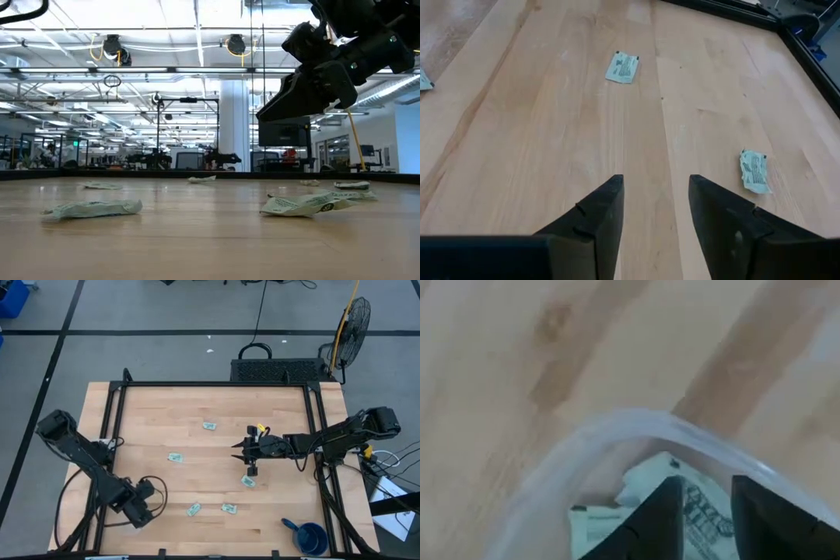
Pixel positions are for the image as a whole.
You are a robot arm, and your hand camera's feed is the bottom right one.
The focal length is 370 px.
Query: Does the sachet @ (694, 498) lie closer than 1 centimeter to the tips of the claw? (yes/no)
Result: no
